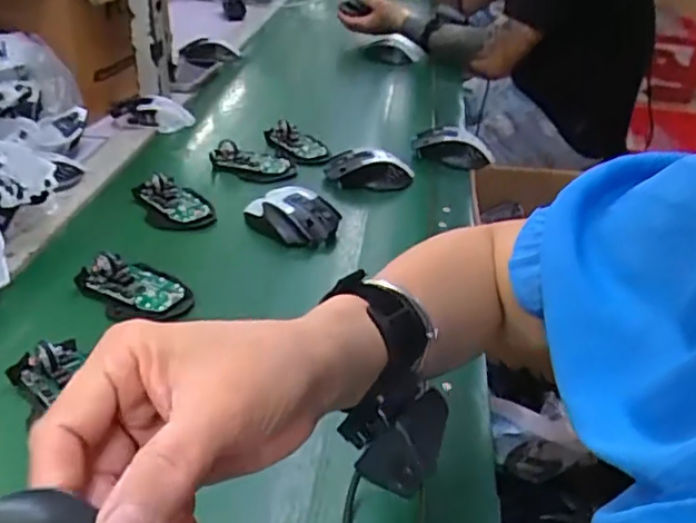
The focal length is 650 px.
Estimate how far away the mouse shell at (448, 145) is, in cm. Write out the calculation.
Opposite edges: (415, 136), (494, 161)
True size ≈ 11.4 cm
Size in the image = √((494 - 415)² + (161 - 136)²) = 83 px
Distance from the camera = focal length · true size / size in the image = 650 · 11.4 / 83 = 89.3 cm
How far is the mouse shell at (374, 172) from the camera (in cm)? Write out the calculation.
Opposite edges: (324, 167), (414, 174)
True size ≈ 11.4 cm
Size in the image = √((414 - 324)² + (174 - 167)²) = 90 px
Distance from the camera = focal length · true size / size in the image = 650 · 11.4 / 90 = 82.3 cm
